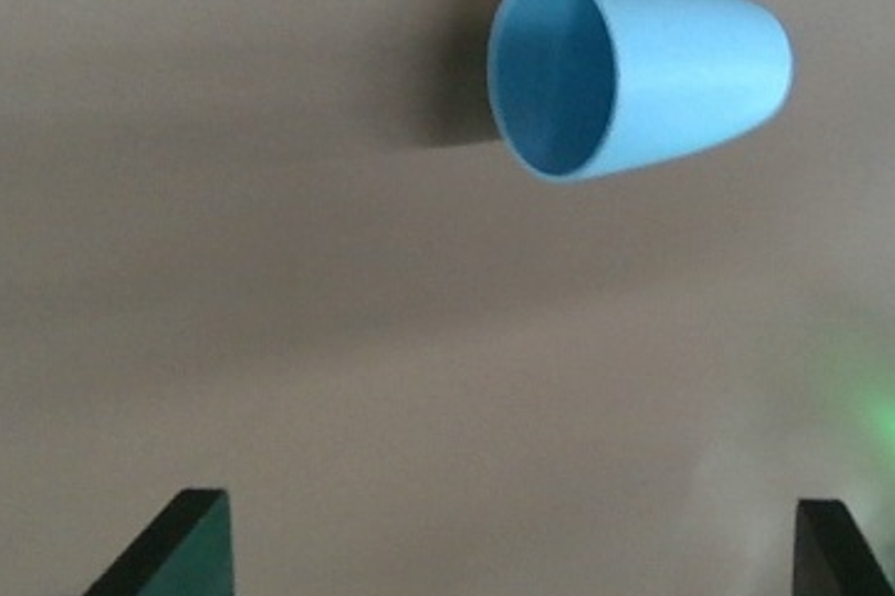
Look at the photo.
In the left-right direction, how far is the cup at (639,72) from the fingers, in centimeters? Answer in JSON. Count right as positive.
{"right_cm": 3.2}
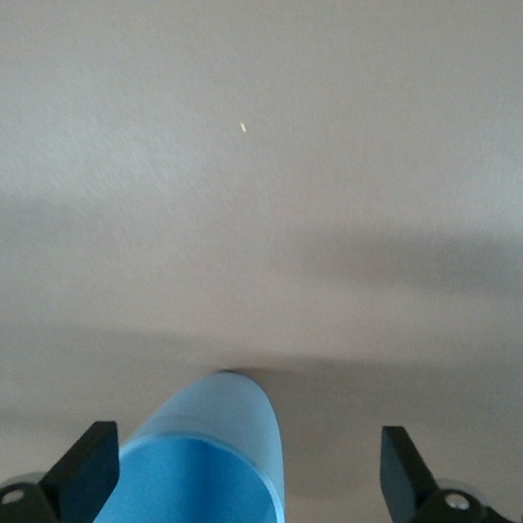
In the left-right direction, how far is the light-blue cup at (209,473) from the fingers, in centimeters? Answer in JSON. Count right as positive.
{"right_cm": -2.9}
